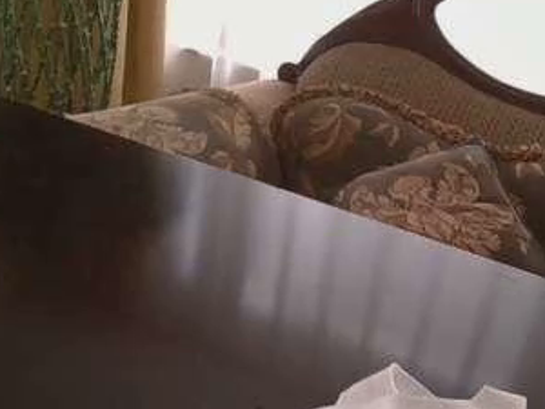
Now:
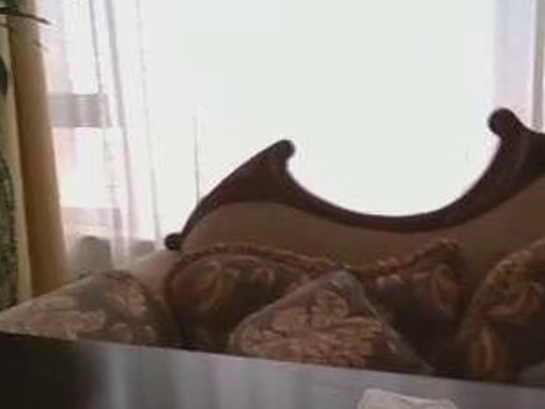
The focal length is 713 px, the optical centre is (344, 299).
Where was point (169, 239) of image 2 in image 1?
[284, 68]
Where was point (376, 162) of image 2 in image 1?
[526, 29]
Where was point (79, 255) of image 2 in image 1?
[177, 66]
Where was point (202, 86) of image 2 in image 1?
out of view
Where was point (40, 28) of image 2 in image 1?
out of view
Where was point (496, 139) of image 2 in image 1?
out of view
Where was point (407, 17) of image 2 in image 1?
out of view
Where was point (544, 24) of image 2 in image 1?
out of view
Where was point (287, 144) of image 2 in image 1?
out of view
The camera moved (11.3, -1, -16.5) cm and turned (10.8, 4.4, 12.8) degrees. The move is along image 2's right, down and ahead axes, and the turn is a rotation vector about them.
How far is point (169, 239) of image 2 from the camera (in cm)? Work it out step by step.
Match in image 1: (284, 68)
Lens distortion: small
With the camera's turn undone = (284, 68) rotated by (-10.8, -4.4, -12.8) degrees = (198, 231)
Parallax in x = 198 - 169 = 29 px
Pixels from centre = 198 - 344 = -146 px
Depth = (focal length * move right - pixels from centre * move ahead) / parallax = (713 * 11.3 - (-146) * (-16.5)) / 29 = (8056.9 - 2409) / 29 = 5647.9 / 29 = 194.8 cm
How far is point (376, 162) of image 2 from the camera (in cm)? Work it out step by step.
Match in image 1: (526, 29)
Lens distortion: small
With the camera's turn undone = (526, 29) rotated by (-10.8, -4.4, -12.8) degrees = (416, 151)
Parallax in x = 416 - 376 = 40 px
Pixels from centre = 416 - 344 = 72 px
Depth = (focal length * move right - pixels from centre * move ahead) / parallax = (713 * 11.3 - 72 * (-16.5)) / 40 = (8056.9 - (-1188)) / 40 = 9244.9 / 40 = 231.1 cm
